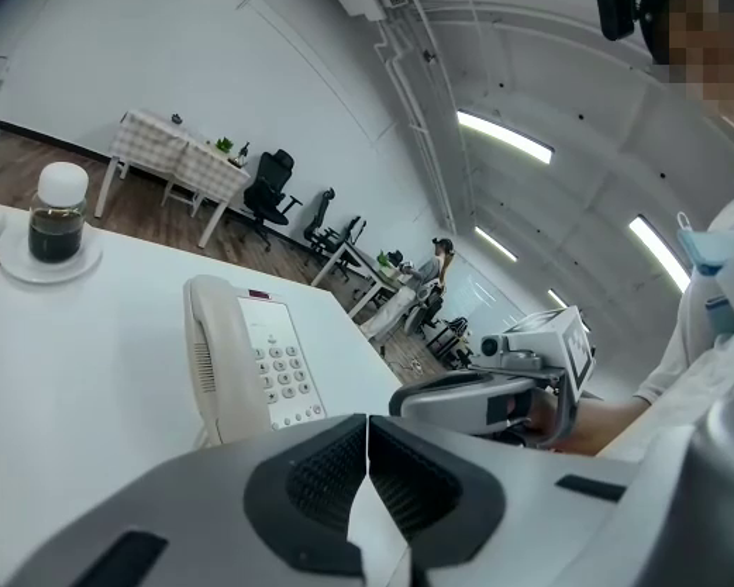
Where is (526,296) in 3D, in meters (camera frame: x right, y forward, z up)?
(3.793, 4.389, 0.008)

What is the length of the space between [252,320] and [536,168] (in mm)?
4488

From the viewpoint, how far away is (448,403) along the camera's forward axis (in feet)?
0.373

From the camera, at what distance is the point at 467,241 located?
211.37 inches

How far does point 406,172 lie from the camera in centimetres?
397.4

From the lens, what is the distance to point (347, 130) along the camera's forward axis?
2.785m

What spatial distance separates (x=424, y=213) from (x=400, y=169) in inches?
61.84

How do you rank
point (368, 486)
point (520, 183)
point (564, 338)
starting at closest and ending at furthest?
1. point (564, 338)
2. point (368, 486)
3. point (520, 183)

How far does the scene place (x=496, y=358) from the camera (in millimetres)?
179

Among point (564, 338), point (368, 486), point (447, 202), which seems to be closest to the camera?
point (564, 338)

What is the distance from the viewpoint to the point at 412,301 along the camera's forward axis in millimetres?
2604

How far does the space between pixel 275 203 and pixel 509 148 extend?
3.845 meters

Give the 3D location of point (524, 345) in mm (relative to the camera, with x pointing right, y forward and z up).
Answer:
(143, 162, -44)

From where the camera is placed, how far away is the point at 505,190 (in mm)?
3976

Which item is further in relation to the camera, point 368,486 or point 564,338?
point 368,486

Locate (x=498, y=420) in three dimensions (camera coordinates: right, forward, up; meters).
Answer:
(0.090, 0.115, -0.084)

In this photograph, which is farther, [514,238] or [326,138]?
[514,238]

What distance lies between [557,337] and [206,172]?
1913mm

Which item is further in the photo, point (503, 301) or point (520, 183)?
point (503, 301)

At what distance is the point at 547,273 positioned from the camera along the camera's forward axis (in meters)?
4.249

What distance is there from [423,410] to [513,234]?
596.2 cm

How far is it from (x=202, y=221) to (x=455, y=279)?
525.4cm

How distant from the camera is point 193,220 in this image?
1.769 metres
